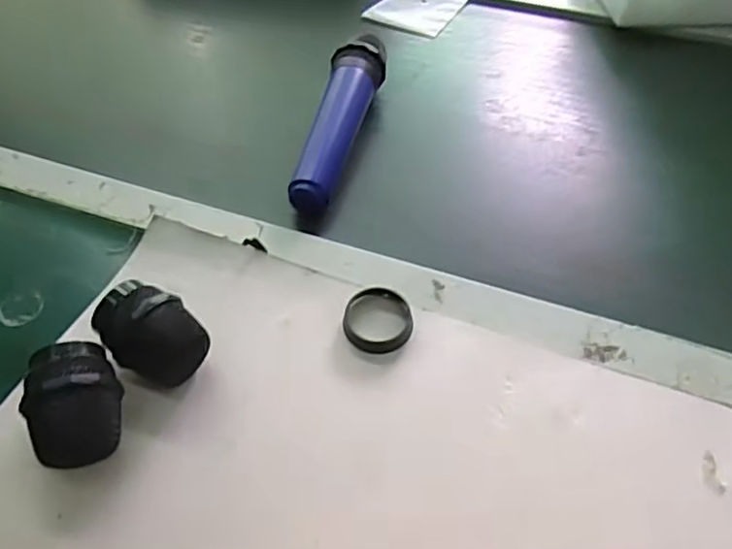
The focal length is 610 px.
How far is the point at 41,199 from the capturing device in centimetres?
46.9

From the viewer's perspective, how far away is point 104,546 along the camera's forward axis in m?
0.304

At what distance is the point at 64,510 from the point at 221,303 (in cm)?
14.3

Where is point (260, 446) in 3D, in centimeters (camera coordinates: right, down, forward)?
(-5.7, 9.3, 32.9)

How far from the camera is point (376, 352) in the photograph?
367 mm

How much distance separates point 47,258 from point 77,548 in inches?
8.40

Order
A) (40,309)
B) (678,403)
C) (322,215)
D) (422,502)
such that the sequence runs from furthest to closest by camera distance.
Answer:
(322,215), (40,309), (678,403), (422,502)

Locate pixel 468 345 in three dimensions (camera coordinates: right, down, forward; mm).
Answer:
(62, 43, 369)

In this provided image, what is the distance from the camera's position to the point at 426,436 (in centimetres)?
33.1

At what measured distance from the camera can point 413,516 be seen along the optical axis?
0.305 m

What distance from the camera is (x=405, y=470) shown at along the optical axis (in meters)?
0.320

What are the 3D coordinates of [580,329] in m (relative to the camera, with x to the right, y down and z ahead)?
(0.135, 0.035, 0.385)

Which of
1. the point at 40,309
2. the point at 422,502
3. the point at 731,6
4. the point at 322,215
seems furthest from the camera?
the point at 731,6

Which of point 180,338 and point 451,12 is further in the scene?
point 451,12

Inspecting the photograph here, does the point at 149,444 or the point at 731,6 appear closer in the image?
the point at 149,444

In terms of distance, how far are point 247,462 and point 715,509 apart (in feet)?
0.797

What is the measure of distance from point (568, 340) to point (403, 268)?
117 mm

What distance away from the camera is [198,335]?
0.355 m

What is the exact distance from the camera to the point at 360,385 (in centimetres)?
35.3

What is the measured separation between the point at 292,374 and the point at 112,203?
21.6 cm

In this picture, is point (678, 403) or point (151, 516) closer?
point (151, 516)

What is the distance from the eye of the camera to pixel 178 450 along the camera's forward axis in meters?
0.334

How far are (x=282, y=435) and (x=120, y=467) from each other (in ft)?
0.290
